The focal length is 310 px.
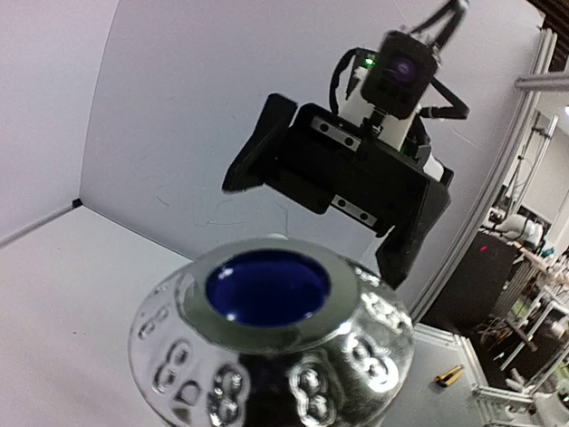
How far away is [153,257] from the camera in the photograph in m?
0.733

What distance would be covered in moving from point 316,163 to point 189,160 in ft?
1.895

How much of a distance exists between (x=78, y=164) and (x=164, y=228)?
33.7 centimetres

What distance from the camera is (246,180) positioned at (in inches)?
7.13

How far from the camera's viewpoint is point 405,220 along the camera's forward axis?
20.1cm

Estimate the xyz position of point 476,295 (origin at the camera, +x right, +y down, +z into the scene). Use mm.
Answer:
(933, 403, 1270)

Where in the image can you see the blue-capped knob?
[267,286]

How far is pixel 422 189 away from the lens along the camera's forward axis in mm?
192

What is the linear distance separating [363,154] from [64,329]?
22.40 inches

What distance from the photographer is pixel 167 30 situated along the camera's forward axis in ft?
2.055

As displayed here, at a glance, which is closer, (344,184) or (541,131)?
(344,184)

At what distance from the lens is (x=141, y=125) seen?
718 millimetres

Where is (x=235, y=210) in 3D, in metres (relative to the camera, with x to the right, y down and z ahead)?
(-0.122, -0.007, 0.757)

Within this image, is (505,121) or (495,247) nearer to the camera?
(505,121)

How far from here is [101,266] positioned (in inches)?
24.43

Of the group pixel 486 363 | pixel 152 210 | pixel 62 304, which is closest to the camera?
pixel 62 304

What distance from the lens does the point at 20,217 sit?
58.6 centimetres

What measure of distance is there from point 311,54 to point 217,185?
0.377 metres
